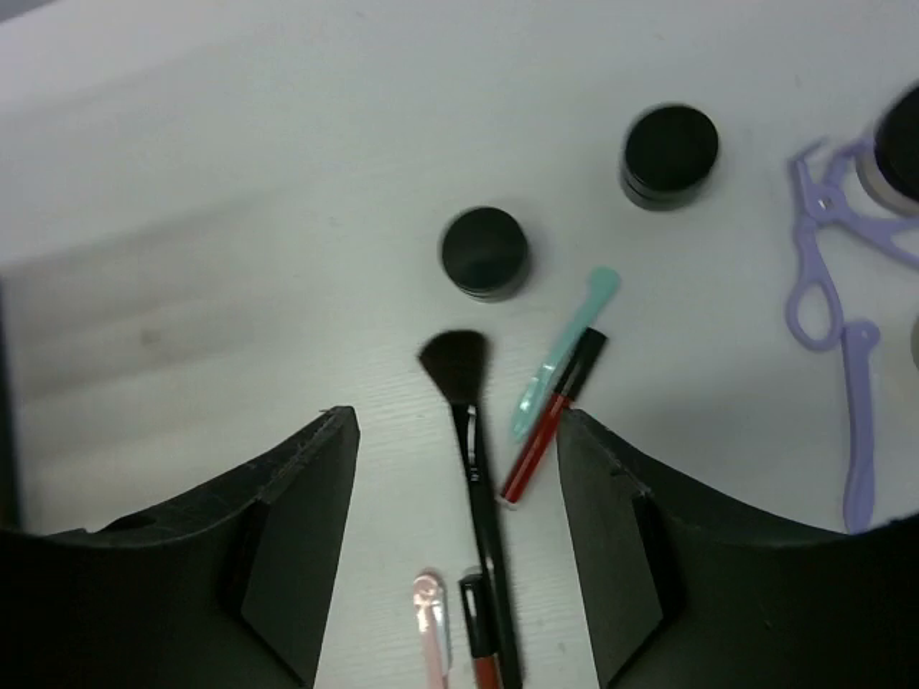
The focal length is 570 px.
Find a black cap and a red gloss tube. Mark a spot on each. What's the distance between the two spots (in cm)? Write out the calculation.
Black cap: at (474, 594), depth ≈ 29.4 cm
Red gloss tube: at (592, 343), depth ≈ 29.4 cm
Offset across the image ≈ 14.5 cm
Depth offset = 29.4 − 29.4 = 0.0 cm
Total distance = √(offset across the image² + depth offset²) = √(14.5² + 0.0²) = 14.5 cm
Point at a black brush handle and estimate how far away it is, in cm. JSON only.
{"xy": [467, 416], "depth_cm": 30.5}
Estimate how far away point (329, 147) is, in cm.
34.6
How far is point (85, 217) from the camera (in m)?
0.38
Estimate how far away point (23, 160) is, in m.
0.40
